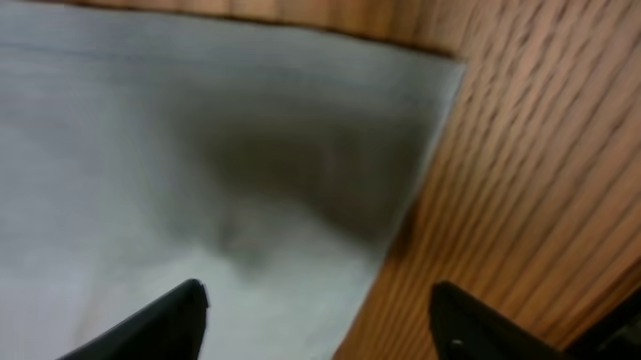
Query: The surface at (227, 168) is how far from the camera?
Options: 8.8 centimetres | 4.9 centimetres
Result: 8.8 centimetres
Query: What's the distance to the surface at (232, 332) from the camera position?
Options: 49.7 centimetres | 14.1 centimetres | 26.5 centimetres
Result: 14.1 centimetres
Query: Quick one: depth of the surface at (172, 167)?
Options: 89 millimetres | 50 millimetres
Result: 89 millimetres
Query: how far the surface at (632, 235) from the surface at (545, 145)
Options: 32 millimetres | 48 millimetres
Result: 48 millimetres
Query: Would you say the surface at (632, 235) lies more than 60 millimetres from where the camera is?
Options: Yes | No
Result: Yes
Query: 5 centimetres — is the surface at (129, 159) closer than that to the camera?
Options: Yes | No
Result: No
